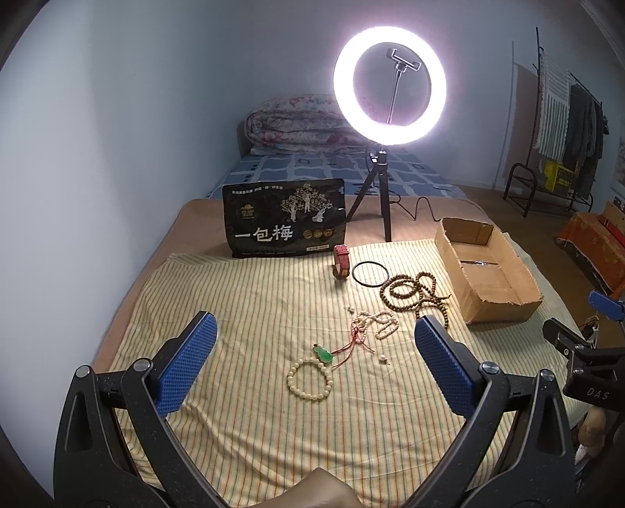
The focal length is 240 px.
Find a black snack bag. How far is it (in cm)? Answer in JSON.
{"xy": [285, 219], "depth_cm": 45.5}
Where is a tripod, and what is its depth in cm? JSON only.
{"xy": [385, 168], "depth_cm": 48.8}
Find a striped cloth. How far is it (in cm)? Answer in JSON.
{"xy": [254, 313], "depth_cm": 36.3}
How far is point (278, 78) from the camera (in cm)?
127.2
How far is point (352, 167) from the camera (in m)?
1.02
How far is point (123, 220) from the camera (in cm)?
37.8
